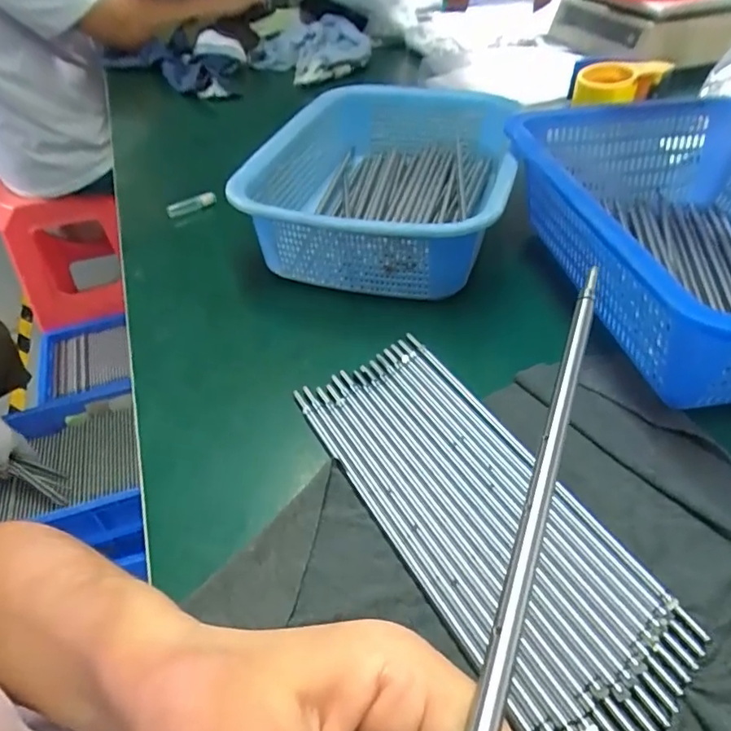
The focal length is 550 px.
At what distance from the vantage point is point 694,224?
1.872 feet

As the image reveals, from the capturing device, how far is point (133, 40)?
0.84 meters

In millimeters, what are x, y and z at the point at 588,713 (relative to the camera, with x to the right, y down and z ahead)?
(103, 162, 257)

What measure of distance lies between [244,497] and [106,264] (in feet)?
4.38

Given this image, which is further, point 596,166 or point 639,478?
point 596,166

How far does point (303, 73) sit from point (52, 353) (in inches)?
36.23

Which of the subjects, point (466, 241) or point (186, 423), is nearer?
point (186, 423)

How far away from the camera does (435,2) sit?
40.25 inches

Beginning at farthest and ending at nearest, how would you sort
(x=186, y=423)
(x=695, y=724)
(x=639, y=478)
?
(x=186, y=423) > (x=639, y=478) > (x=695, y=724)

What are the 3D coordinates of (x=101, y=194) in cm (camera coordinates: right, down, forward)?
(-51.3, -33.1, 107.2)

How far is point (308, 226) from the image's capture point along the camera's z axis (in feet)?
1.50

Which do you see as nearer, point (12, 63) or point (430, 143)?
point (430, 143)

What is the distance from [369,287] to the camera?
50.4 cm

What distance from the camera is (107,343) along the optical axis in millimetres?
1372

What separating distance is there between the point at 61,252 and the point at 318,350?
1240 millimetres

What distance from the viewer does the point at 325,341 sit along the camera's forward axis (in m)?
0.46

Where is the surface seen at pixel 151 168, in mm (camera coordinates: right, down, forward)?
(-401, -370, 1035)

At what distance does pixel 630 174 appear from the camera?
0.58 m

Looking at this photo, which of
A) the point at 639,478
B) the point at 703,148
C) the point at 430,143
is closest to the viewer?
the point at 639,478

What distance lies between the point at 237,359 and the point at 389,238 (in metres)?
0.16

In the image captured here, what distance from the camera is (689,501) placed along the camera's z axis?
13.32 inches

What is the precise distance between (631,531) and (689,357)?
0.12 metres

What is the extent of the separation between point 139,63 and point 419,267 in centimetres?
67.2
